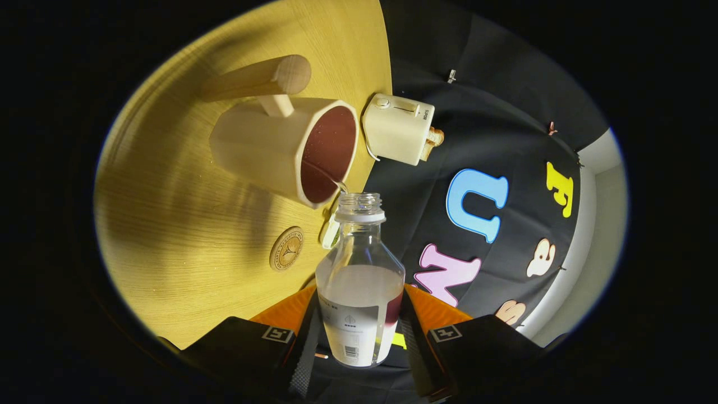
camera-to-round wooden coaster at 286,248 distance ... 24.3 cm
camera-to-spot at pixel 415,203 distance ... 74.5 cm
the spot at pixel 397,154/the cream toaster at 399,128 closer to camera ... the cream toaster at 399,128
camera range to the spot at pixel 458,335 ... 5.8 cm
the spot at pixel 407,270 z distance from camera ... 70.9 cm
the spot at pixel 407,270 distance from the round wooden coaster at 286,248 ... 59.5 cm
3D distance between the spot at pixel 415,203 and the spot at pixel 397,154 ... 30.8 cm
